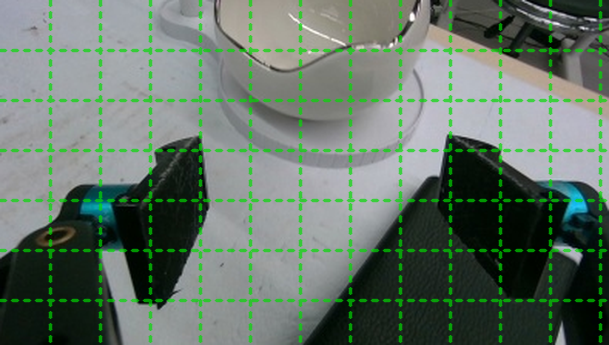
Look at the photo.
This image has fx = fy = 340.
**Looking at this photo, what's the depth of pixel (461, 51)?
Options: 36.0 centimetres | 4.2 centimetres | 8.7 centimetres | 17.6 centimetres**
36.0 centimetres

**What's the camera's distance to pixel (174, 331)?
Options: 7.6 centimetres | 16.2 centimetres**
16.2 centimetres

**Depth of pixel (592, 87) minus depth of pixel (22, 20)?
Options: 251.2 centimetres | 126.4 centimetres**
126.4 centimetres

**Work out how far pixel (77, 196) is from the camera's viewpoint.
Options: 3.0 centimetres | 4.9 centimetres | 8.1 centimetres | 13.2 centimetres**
8.1 centimetres

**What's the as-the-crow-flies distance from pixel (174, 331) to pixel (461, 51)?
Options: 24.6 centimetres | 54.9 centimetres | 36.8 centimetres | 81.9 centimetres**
36.8 centimetres

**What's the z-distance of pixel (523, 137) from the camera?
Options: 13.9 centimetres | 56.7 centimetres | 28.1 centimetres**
28.1 centimetres

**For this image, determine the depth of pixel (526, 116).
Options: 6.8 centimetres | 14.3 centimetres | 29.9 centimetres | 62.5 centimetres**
29.9 centimetres

